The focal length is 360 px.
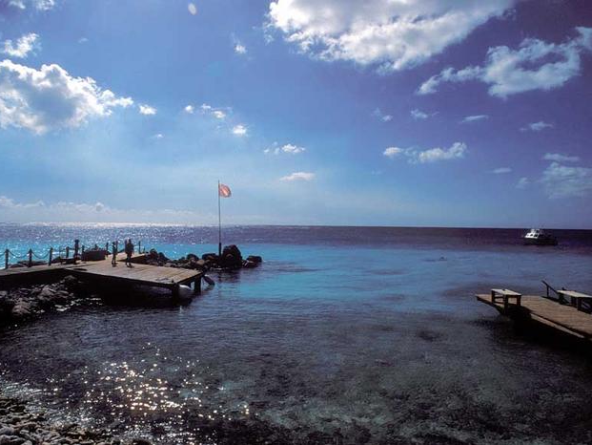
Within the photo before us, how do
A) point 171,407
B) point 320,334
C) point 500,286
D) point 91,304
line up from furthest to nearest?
1. point 500,286
2. point 91,304
3. point 320,334
4. point 171,407

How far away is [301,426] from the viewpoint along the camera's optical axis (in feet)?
32.0

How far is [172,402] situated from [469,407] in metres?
8.96

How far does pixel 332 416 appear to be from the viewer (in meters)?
10.3

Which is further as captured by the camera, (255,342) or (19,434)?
(255,342)

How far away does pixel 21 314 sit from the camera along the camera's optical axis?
1931cm

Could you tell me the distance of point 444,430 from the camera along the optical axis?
380 inches

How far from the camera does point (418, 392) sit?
466 inches

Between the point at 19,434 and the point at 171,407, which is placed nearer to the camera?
the point at 19,434

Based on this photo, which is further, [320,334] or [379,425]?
[320,334]

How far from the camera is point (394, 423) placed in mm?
9957

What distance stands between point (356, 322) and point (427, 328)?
3813 millimetres

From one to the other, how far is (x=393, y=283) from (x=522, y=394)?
973 inches

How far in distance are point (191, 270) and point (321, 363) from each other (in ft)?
63.7

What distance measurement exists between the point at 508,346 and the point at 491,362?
8.89ft

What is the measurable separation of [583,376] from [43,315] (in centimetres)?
2584

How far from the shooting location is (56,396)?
1113 cm

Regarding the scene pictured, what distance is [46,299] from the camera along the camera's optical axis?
22.1 m

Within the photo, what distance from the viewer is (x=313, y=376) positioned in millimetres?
12948

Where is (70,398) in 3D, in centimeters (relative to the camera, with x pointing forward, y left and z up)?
(1103, 689, -538)

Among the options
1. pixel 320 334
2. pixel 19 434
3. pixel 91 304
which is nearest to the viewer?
pixel 19 434

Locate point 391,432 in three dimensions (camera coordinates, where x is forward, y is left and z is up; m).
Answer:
(9.53, -2.50, -5.51)

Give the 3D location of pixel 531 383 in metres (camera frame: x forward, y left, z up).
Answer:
(12.70, -8.22, -5.63)
